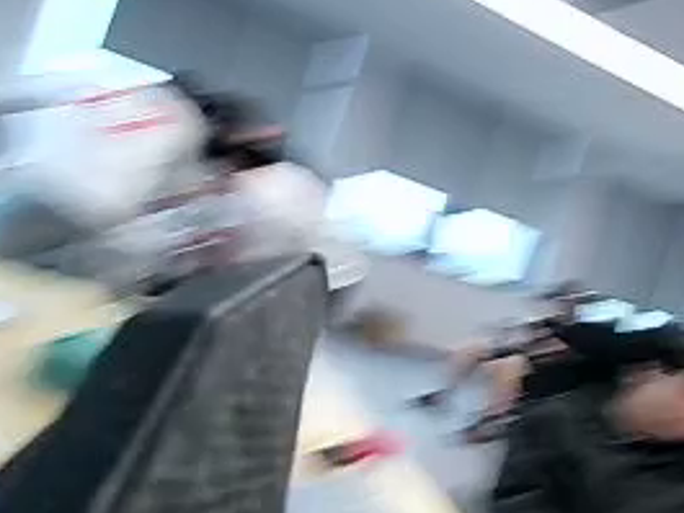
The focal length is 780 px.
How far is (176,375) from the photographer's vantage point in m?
0.070

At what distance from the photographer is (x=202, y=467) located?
7.2 cm

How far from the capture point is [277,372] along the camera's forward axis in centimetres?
8.8

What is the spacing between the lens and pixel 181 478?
68 millimetres

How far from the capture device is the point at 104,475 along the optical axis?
0.205ft
